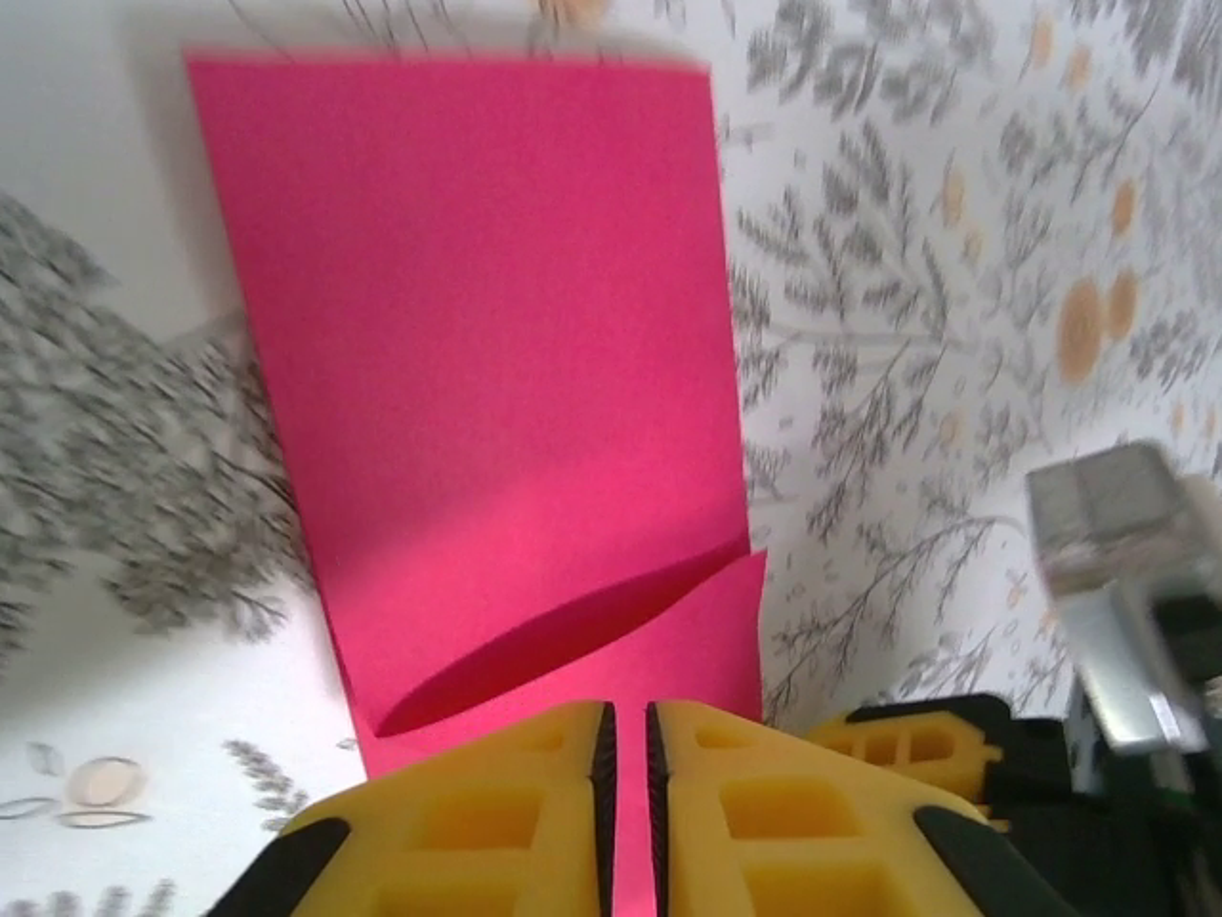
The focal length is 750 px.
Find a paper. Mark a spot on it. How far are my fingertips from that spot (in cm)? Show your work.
Where the fingertips would meet: pixel (631, 732), depth ≈ 9.4 cm
Paper: pixel (478, 247), depth ≈ 12.3 cm
Forward = object depth - fingertip depth = 12.3 - 9.4 = 2.9 cm
Right of the fingertips ≈ -2.5 cm
Down from the fingertips ≈ -7.0 cm
Total distance = √(forward² + right² + down²) = √(2.9² + (-2.5)² + (-7.0)²) = 8.0 cm
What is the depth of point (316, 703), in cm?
11.8
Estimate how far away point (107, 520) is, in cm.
9.8
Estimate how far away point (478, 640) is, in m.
0.13
